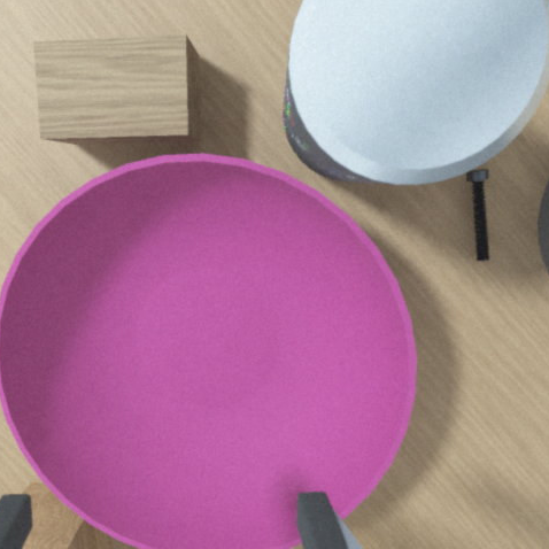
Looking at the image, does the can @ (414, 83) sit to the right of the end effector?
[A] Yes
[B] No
[A] Yes
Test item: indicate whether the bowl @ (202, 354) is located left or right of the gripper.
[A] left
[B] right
[B] right
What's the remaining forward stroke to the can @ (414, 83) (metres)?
0.007 m
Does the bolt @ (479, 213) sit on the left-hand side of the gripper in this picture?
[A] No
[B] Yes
[A] No
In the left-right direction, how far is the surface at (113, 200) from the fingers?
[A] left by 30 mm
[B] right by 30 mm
[A] left by 30 mm
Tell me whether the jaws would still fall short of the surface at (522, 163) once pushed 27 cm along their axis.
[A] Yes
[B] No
[B] No
